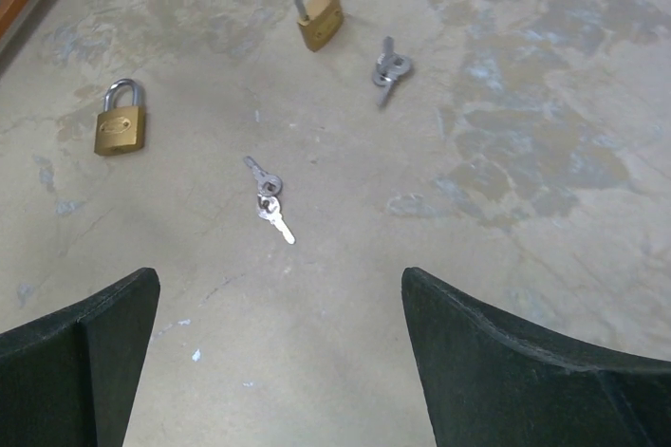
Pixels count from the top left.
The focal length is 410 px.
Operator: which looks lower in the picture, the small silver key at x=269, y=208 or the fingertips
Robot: the fingertips
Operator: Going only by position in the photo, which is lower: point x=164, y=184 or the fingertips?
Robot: the fingertips
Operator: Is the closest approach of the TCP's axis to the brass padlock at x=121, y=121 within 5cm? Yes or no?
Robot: no
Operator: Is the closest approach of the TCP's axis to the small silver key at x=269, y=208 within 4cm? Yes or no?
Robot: no
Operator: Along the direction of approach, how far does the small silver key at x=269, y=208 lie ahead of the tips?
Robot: 9.0cm
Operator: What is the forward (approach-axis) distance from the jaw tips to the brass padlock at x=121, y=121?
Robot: 16.8cm
